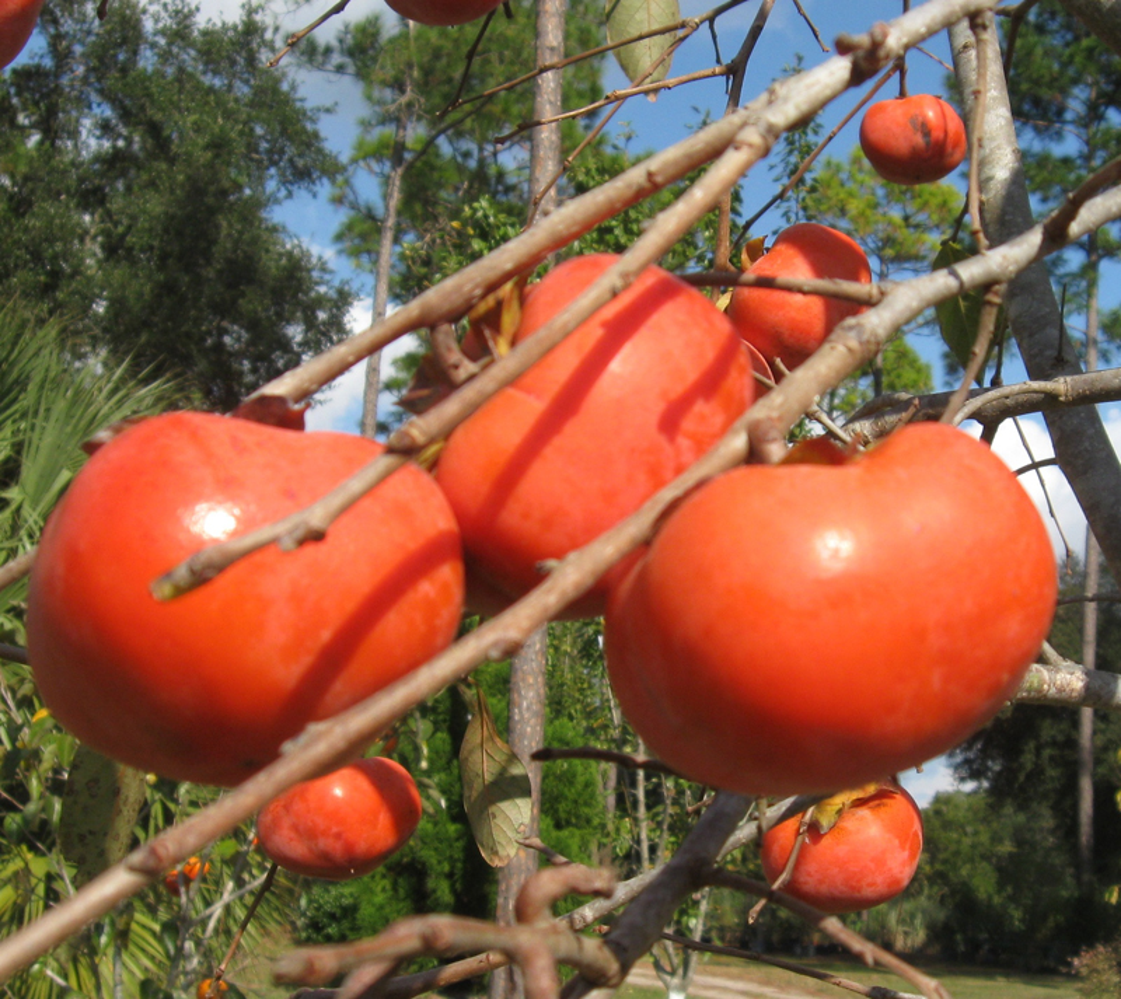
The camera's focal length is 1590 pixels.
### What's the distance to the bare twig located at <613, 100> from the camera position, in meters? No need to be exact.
Depth: 0.57 meters.

